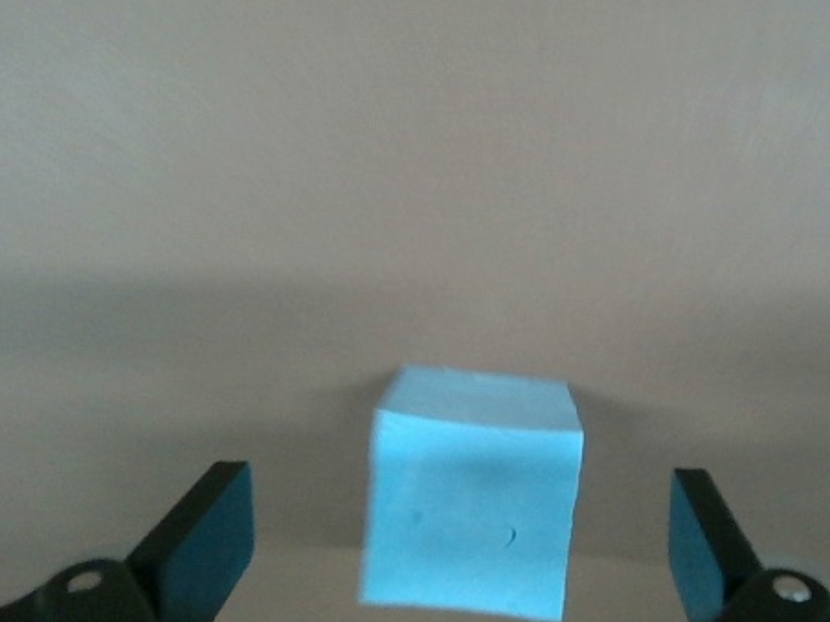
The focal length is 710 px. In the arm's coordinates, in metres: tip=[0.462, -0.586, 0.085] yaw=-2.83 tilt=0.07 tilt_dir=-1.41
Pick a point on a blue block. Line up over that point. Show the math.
Blue block: pixel (474, 498)
Going straight down, the gripper lands at: (465, 484)
Gap right in the image ≈ 0.002 m
Gap up in the image ≈ -0.003 m
Image right, in the arm's axes = (cos(yaw), sin(yaw)) = (cos(-2.83), sin(-2.83)) = (-0.952, -0.307)
Image up, in the arm's axes = (-sin(yaw), cos(yaw)) = (0.307, -0.952)
Move = gap right × image right + gap up × image up = 0.002 × (-0.952, -0.307) + (-0.003) × (0.307, -0.952) = (-0.003, 0.002) m
Target = tip + move = (0.462, -0.586) + (-0.003, 0.002) = (0.459, -0.584) m
Distance to move = √((-0.003)² + 0.002²) = 0.004 m
Lined up before the move (within 0.02 m)? 0.004 < 0.02, so yes
